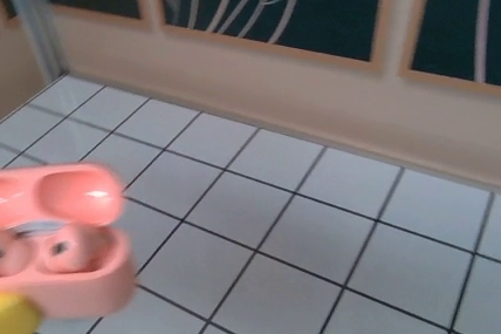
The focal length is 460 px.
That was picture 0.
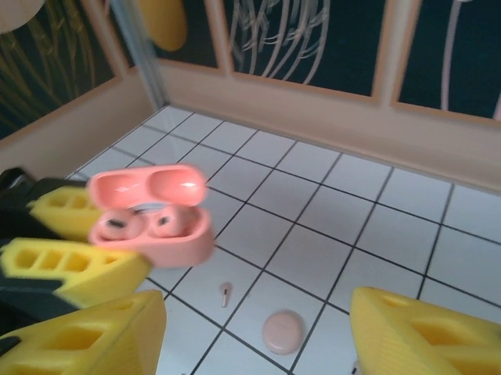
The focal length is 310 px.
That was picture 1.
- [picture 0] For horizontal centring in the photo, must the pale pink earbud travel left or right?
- right
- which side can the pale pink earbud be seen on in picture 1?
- left
